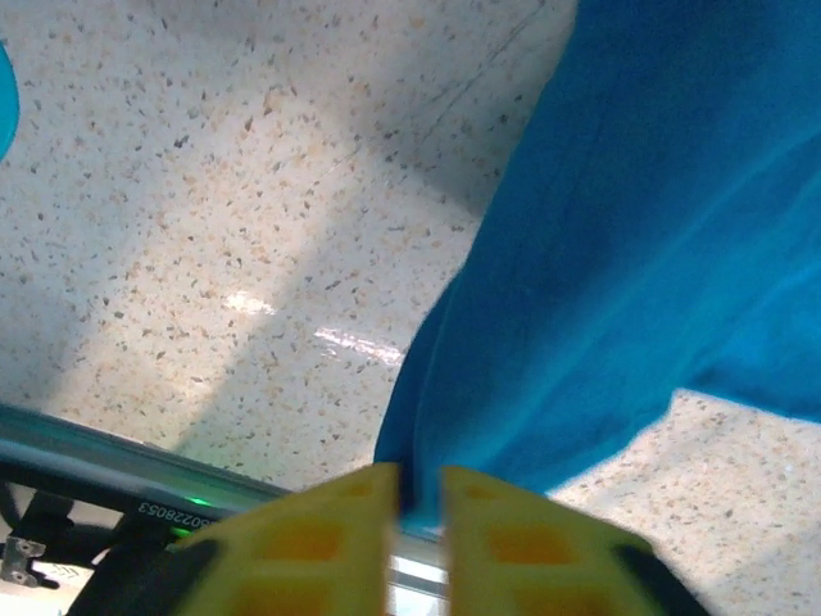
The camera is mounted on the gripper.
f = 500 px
The gap from the gripper tips to the teal cloth at 643,263 is around 5 inches.
